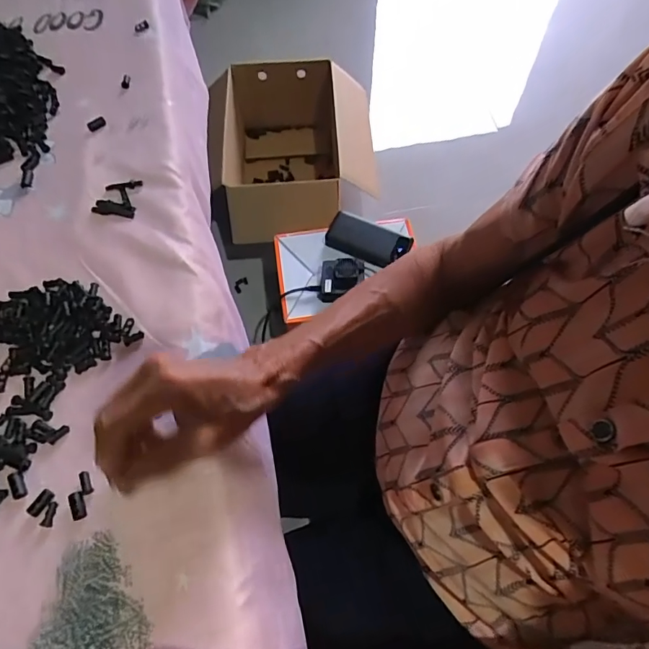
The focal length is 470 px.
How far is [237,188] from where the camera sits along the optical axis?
893mm

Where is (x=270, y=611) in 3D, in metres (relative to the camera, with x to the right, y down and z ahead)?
(-0.038, 0.202, 0.330)

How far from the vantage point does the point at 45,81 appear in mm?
521

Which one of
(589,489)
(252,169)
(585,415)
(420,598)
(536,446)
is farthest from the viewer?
(252,169)

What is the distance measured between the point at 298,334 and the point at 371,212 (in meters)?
0.821

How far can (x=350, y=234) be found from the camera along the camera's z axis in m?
0.896

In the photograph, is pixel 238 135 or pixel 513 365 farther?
pixel 238 135

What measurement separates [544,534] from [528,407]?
83mm

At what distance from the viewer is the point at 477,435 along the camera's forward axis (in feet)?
1.071

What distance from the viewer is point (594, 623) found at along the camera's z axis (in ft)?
1.064

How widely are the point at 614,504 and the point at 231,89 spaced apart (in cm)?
115.0

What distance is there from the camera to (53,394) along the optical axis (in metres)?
0.374

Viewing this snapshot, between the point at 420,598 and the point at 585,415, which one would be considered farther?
the point at 420,598

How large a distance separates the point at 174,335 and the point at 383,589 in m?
0.336

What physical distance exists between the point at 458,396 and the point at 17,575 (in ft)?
1.107

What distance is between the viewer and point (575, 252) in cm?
29.1

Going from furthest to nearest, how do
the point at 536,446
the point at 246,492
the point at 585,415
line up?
the point at 246,492
the point at 536,446
the point at 585,415

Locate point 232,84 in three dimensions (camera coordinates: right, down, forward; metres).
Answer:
(-0.218, -0.568, 1.109)

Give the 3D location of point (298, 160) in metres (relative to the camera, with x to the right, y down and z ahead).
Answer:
(-0.068, -0.426, 1.215)

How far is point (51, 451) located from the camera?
0.356m

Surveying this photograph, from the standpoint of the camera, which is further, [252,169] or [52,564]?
[252,169]

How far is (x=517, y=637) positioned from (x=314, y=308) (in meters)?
0.580

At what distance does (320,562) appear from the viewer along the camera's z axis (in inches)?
19.83
